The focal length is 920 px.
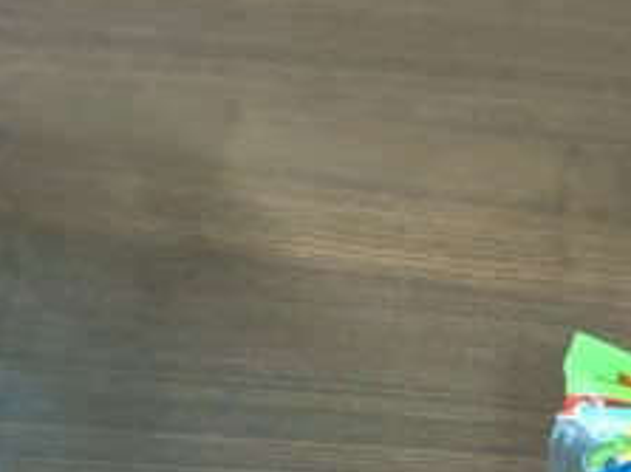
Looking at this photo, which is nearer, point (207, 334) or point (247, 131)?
point (207, 334)

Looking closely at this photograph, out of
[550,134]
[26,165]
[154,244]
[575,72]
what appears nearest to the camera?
[154,244]

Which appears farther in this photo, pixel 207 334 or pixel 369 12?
pixel 369 12

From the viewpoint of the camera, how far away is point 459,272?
397 mm

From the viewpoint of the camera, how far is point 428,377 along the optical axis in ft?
1.175

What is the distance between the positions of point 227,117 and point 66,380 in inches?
6.44

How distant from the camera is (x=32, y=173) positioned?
1.404 feet

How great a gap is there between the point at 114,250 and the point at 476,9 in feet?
0.853

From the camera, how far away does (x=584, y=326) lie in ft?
1.245

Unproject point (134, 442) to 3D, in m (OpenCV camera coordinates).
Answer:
(-0.066, 0.076, 0.335)

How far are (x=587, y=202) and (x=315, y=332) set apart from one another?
0.498ft

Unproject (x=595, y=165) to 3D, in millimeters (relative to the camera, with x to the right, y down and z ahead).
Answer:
(138, -35, 448)

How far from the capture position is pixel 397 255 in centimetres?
40.2

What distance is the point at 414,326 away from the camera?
376 millimetres

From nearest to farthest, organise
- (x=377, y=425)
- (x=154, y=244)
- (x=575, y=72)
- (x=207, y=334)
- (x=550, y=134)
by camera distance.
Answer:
(x=377, y=425), (x=207, y=334), (x=154, y=244), (x=550, y=134), (x=575, y=72)

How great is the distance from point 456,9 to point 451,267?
0.638 ft

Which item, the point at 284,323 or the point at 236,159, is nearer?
the point at 284,323

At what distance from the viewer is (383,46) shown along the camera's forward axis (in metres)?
0.504

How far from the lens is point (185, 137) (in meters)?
0.449

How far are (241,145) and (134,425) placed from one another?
158 mm

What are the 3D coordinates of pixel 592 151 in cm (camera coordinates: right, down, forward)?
(13.9, -4.2, 45.6)

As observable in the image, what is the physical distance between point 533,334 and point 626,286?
54 millimetres

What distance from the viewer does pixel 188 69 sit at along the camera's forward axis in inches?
19.05
